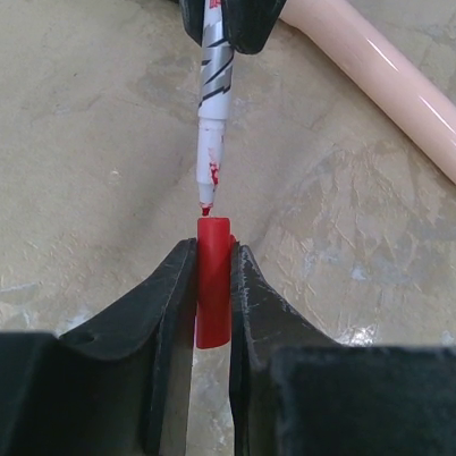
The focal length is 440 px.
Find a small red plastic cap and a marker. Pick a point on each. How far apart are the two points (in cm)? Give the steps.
Small red plastic cap: pixel (214, 245), depth ≈ 14.0 cm
Marker: pixel (217, 59), depth ≈ 12.9 cm
Difference in the image plane ≈ 5.6 cm
Depth difference = 14.0 - 12.9 = 1.1 cm
Straight-line distance = √(difference in the image plane² + depth difference²) = √(5.6² + 1.1²) = 5.7 cm
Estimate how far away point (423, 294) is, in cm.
23.3
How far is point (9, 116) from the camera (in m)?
0.269
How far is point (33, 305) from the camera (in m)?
0.210
